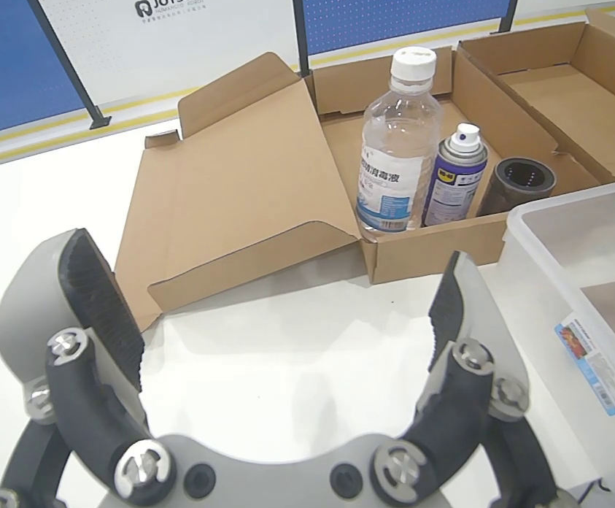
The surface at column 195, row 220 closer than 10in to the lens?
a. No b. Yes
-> a. No
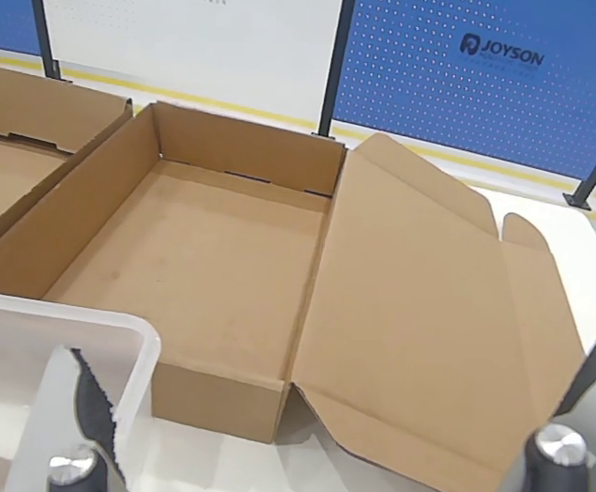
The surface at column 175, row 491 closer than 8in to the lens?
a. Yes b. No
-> b. No
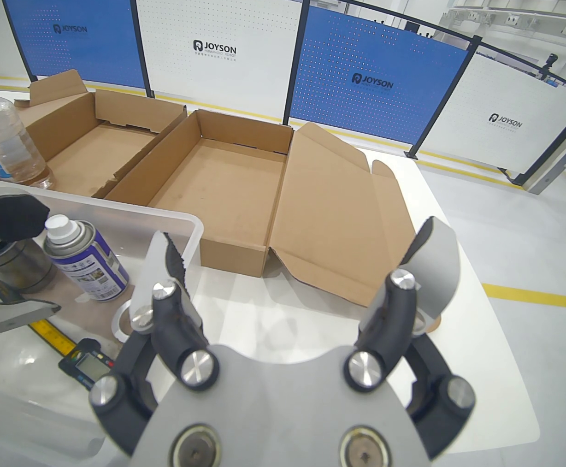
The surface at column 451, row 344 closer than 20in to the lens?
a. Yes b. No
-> a. Yes
